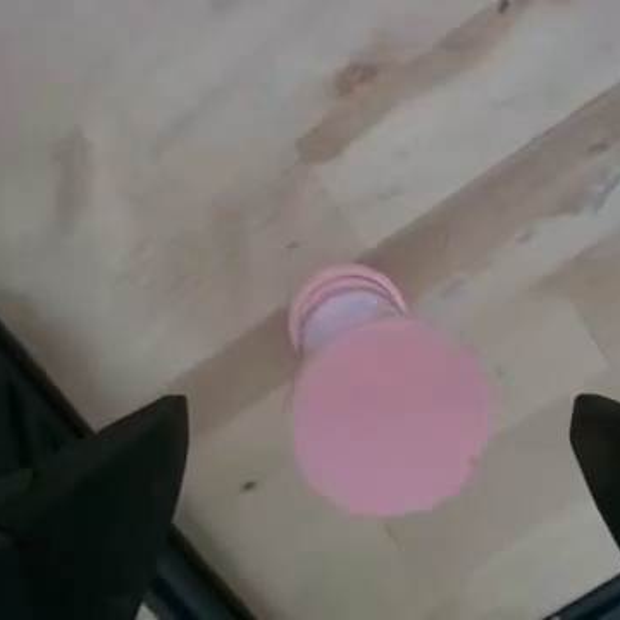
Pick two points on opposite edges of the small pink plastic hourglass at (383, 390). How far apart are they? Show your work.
Real size: about 4.0 cm
Edges: (293, 390), (489, 390)
Size in pixels = 489 - 293 = 196 px
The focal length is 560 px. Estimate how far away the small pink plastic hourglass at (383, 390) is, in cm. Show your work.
Depth = focal length * real size / size in pixels = 560 * 4.0 / 196 = 11.4 cm
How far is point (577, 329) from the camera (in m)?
0.21
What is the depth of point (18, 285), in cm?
20.3
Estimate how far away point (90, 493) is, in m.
0.07
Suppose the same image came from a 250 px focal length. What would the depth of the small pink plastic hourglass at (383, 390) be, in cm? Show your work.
Depth = focal length * real size / size in pixels = 250 * 4.0 / 196 = 5.1 cm
